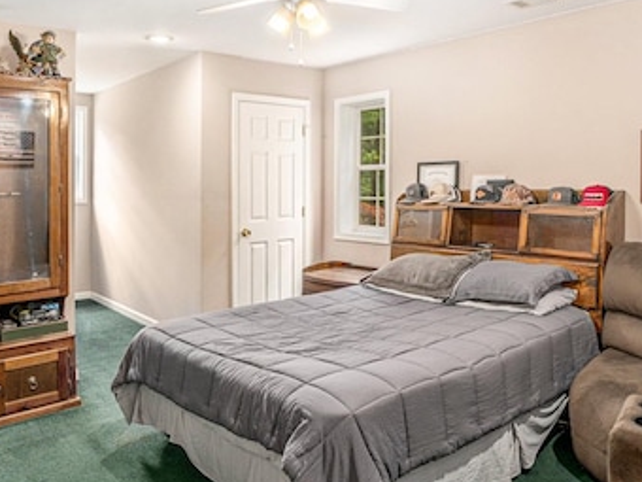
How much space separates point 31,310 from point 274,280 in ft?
7.09

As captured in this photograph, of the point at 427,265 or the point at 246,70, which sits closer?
the point at 427,265

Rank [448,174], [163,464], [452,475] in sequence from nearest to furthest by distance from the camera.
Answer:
[452,475] < [163,464] < [448,174]

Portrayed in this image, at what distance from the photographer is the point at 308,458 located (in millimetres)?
1936

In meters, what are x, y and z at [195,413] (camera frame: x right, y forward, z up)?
(-0.57, 2.55, -0.76)

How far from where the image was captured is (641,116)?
3.37 metres

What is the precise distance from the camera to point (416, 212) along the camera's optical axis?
4392 mm

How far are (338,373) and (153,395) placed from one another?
3.96 feet

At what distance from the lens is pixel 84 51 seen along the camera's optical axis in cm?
462

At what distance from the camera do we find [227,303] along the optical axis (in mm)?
4974

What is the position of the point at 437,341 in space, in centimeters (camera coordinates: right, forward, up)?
(56, 272, -47)

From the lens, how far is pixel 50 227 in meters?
3.73

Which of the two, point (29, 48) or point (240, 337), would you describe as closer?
point (240, 337)

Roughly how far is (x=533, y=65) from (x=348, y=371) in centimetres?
275

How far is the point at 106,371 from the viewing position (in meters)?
4.37

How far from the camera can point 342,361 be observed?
7.92ft

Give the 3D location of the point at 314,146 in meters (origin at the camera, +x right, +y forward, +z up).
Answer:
(-0.07, 5.43, 0.96)

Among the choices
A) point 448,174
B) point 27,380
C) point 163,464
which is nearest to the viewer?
point 163,464

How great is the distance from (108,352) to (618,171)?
420cm

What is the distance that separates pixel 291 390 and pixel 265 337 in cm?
68

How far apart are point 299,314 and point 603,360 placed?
1.71m

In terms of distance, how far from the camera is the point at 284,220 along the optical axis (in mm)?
5281

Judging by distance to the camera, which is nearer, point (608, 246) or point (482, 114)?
point (608, 246)
